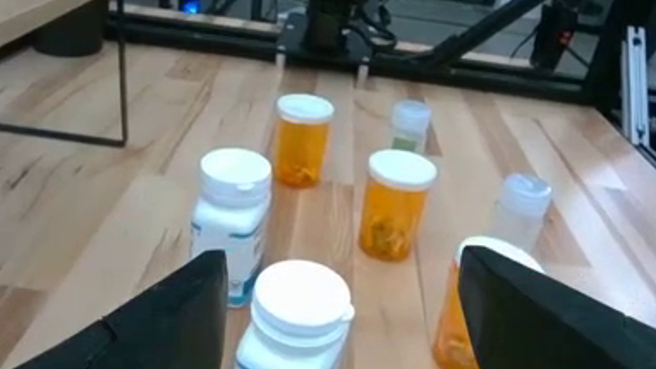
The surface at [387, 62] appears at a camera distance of 740 millimeters.
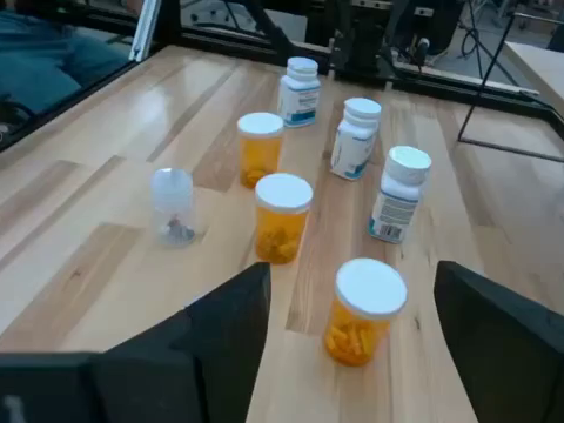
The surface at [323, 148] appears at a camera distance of 496 millimeters.
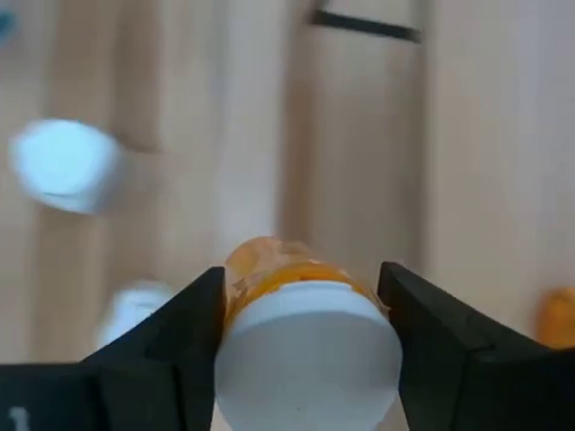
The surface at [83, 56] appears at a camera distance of 269 millimeters.
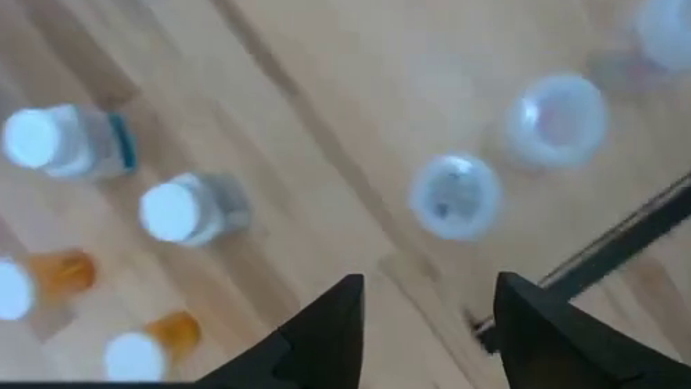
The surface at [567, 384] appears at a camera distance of 65 millimeters.
